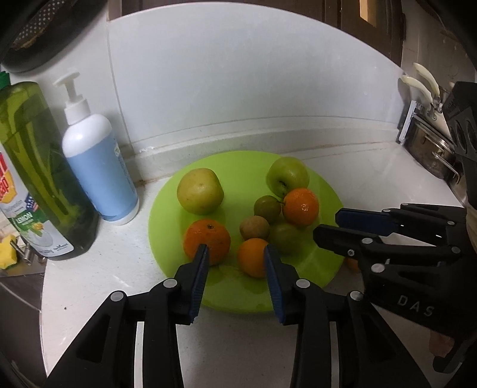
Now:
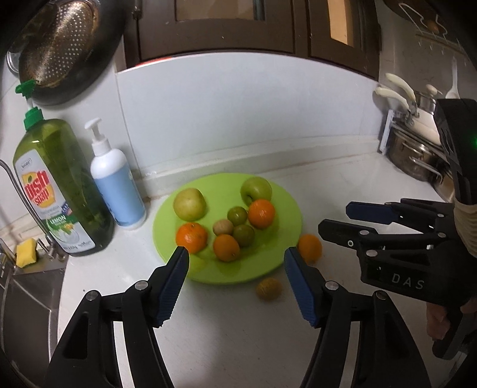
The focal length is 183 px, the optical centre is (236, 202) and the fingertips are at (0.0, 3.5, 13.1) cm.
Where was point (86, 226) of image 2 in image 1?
[59, 225]
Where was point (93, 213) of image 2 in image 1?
[67, 206]
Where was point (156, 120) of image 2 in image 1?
[156, 78]
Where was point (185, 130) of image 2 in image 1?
[194, 92]
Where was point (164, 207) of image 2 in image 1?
[164, 193]
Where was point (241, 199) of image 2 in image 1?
[266, 186]
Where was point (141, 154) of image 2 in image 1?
[133, 124]
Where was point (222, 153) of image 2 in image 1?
[239, 125]
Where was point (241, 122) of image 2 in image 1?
[265, 89]
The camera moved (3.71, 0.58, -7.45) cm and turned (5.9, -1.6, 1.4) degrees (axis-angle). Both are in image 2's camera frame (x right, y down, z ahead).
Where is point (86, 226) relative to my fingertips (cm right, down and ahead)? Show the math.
Same point in image 1: (59, 225)
Lens distortion: significant, but it mostly cancels in the depth
Corrected for the turn = (59, 225) rotated by (-5.9, 1.6, -1.4) degrees = (66, 248)
Shift in y = 248 − 226 = 22 px
Pixels from centre = 248 − 202 = 46 px
Depth = (focal length × move down − pixels from centre × move ahead) ÷ shift = (183 × 0.58 − 46 × (-7.45)) ÷ 22 = (106.14 − (-342.7)) ÷ 22 = 448.84 ÷ 22 = 20.4 cm
Right of the camera ≈ -22.3 cm
Down from the camera ≈ 3.6 cm
From the fingertips = (right, down, depth) − fingertips = (-22.3, 3.6, 20.4) − (0.0, 3.5, 13.1) = (-22.3, 0.1, 7.3) cm
Between the fingers? no
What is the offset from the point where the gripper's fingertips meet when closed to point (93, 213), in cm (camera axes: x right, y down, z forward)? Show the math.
Same point in image 1: (67, 206)
Lens distortion: too large to triangulate
Estimated depth ≈ 21.4 cm
Right of the camera ≈ -21.5 cm
Down from the camera ≈ 1.7 cm
From the fingertips = (right, down, depth) − fingertips = (-21.5, 1.7, 21.4) − (0.0, 3.5, 13.1) = (-21.5, -1.8, 8.3) cm
Between the fingers? no
